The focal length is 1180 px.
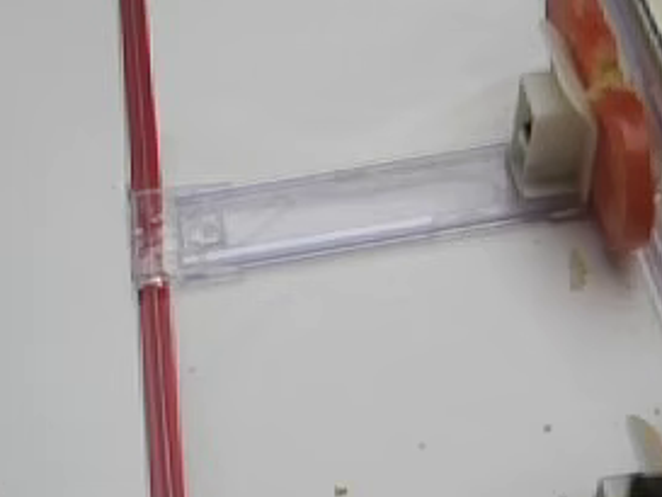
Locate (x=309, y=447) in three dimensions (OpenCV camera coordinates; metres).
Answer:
(-0.007, 0.061, 0.360)

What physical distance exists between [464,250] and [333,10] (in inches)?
4.93

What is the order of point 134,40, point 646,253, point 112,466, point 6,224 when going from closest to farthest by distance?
point 112,466
point 646,253
point 6,224
point 134,40

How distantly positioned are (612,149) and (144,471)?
6.69 inches

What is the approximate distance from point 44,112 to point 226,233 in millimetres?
94

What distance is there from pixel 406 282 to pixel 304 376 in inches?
1.88

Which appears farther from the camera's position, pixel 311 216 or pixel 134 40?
pixel 134 40

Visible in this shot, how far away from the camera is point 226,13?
1.550 feet

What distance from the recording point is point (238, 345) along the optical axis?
1.257ft

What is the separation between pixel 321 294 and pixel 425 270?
0.117ft

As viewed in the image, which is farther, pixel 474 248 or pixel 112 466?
pixel 474 248

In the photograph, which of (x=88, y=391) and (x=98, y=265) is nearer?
(x=88, y=391)

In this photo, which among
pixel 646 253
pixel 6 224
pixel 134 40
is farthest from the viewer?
pixel 134 40

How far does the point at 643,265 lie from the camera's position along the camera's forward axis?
15.29 inches

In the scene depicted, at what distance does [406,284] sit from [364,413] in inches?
1.93

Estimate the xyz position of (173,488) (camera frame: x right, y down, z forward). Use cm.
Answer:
(-4.8, 7.3, 35.6)

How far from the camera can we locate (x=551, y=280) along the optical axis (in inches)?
15.31

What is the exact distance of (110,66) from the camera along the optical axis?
0.461 m

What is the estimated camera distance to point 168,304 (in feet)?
1.294

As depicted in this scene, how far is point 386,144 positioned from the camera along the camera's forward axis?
427mm

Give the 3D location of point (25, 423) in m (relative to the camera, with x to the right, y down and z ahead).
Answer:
(-0.097, 0.055, 0.372)

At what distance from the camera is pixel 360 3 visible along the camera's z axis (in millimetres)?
469

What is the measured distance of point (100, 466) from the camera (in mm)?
361
